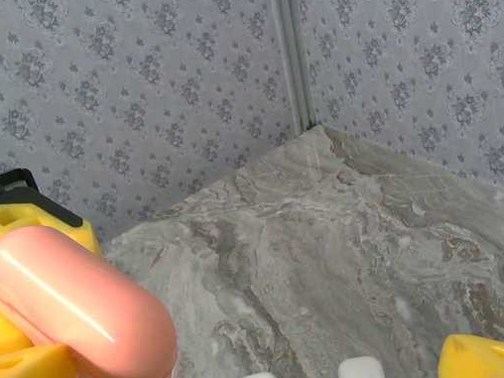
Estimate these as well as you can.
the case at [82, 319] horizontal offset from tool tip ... 4.0 cm left.
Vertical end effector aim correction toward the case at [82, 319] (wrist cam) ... Up.
